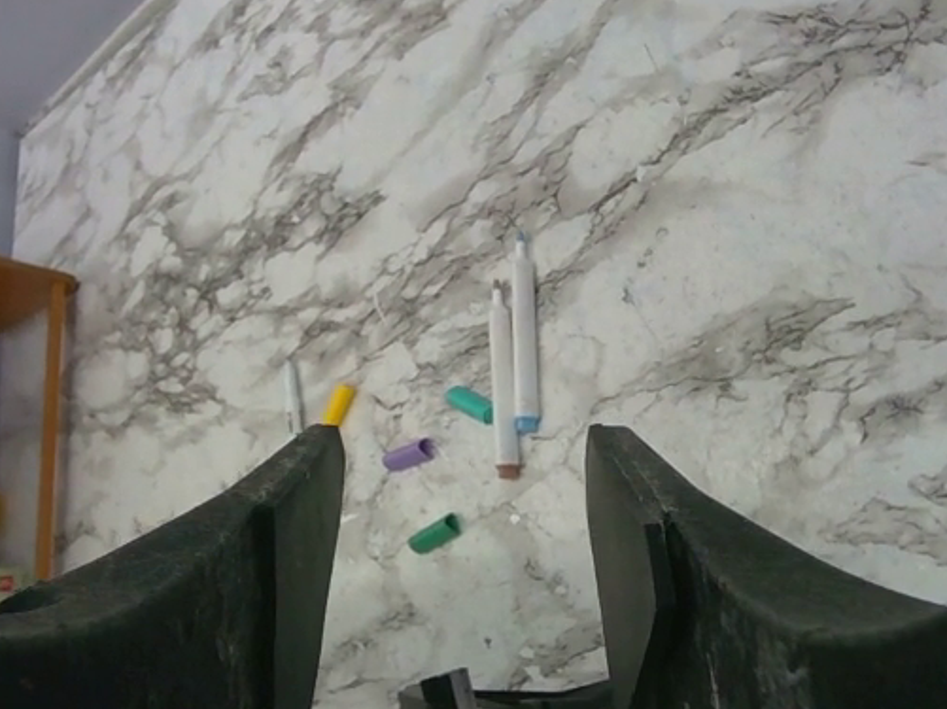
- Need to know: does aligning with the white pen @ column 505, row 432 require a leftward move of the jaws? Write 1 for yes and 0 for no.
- 0
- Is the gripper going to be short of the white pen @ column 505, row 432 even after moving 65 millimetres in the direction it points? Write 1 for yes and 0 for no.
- 1
